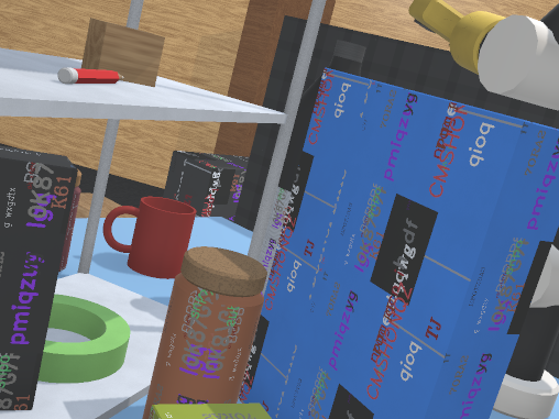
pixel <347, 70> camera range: 70.8 cm
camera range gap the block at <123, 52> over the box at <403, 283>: 10.5 cm
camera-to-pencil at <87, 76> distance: 45.6 cm
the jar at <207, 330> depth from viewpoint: 45.0 cm
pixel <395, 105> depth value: 46.6 cm
